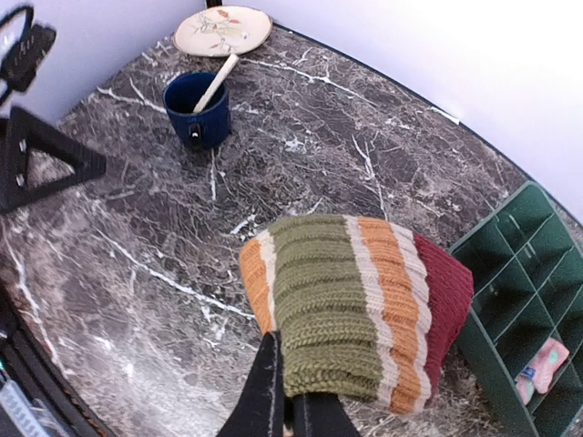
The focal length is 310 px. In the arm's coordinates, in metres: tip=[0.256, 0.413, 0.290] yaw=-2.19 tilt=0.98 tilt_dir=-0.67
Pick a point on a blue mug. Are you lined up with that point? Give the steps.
Blue mug: at (205, 129)
Going straight down, the gripper lands at: (266, 334)
Offset right in the image ≈ -0.089 m
Offset up in the image ≈ 0.252 m
Image right, in the arm's axes = (cos(yaw), sin(yaw)) = (cos(-2.19), sin(-2.19)) = (-0.580, -0.814)
Image up, in the arm's axes = (-sin(yaw), cos(yaw)) = (0.814, -0.580)
Move = offset right * image right + offset up * image up = -0.089 * (-0.580, -0.814) + 0.252 * (0.814, -0.580) = (0.257, -0.074) m
Target = tip + move = (0.256, 0.413) + (0.257, -0.074) = (0.513, 0.339) m
Length of the move = sqrt(0.257^2 + (-0.074)^2) = 0.267 m
Lined up (within 0.02 m)? 0.267 >= 0.02, so no
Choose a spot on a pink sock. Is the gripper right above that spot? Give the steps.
Pink sock: at (535, 369)
Going straight down, the gripper lands at: (266, 334)
Offset right in the image ≈ 0.325 m
Offset up in the image ≈ -0.073 m
Image right, in the arm's axes = (cos(yaw), sin(yaw)) = (cos(-2.19), sin(-2.19)) = (-0.580, -0.814)
Image up, in the arm's axes = (-sin(yaw), cos(yaw)) = (0.814, -0.580)
Move = offset right * image right + offset up * image up = 0.325 * (-0.580, -0.814) + (-0.073) * (0.814, -0.580) = (-0.248, -0.222) m
Target = tip + move = (0.256, 0.413) + (-0.248, -0.222) = (0.008, 0.191) m
Length of the move = sqrt((-0.248)^2 + (-0.222)^2) = 0.333 m
Lined up (within 0.02 m)? 0.333 >= 0.02, so no
